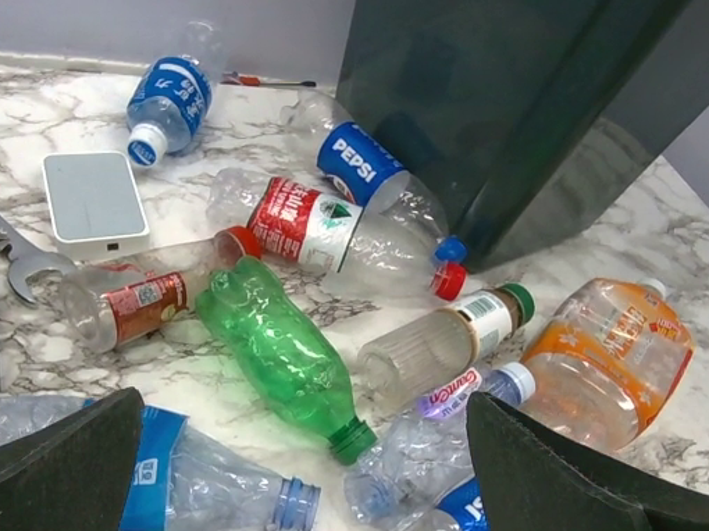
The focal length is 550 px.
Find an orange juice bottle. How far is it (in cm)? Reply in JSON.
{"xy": [609, 359], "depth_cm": 41.4}
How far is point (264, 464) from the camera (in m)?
0.37
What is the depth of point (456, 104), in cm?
44.7
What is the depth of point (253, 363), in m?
0.36
